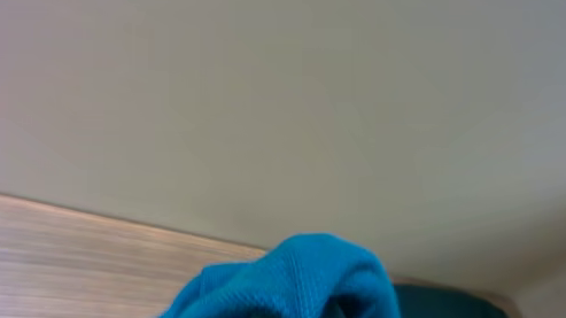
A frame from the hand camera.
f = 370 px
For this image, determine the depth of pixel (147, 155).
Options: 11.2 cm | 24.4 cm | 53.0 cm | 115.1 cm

53.0 cm

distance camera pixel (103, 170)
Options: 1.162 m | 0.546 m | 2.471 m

0.546 m

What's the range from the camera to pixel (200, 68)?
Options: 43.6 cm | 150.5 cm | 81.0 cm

43.6 cm

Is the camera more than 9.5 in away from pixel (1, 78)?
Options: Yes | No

Yes

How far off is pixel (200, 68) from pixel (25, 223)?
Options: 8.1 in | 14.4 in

14.4 in

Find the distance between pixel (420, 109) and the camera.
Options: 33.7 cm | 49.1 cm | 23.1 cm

49.1 cm

